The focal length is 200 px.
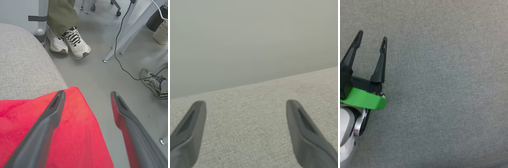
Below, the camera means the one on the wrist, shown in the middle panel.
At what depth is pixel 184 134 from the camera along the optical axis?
0.08 m

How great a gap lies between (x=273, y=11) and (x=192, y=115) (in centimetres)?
43.1

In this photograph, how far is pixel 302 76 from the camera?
0.41 metres

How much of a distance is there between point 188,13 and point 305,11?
11.33 inches

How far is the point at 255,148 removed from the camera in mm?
204

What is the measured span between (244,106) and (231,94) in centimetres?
4.4

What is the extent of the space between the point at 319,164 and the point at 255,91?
9.99 inches

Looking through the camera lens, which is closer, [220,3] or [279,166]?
[279,166]

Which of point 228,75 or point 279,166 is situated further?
point 228,75

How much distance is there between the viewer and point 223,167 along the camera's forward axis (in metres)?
0.18

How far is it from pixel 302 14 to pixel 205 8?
0.24 meters

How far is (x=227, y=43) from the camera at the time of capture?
457 mm

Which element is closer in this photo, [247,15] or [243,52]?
[247,15]

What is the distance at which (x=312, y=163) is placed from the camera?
74 millimetres

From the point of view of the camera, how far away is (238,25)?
17.57 inches

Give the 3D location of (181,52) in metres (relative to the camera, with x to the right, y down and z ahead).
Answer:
(-0.152, -0.067, 0.419)

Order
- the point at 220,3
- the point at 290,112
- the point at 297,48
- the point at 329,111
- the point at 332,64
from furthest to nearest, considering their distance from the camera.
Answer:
the point at 332,64, the point at 297,48, the point at 220,3, the point at 329,111, the point at 290,112

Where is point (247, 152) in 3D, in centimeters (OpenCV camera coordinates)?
(-0.6, 6.8, 19.8)

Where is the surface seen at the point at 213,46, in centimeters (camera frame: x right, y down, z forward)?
(-8.9, -8.3, 44.3)

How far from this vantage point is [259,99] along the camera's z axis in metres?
0.30

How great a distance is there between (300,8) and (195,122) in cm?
48.4

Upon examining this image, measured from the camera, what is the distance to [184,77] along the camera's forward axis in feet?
1.49

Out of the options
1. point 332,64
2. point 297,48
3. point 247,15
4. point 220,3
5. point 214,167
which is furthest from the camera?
point 332,64
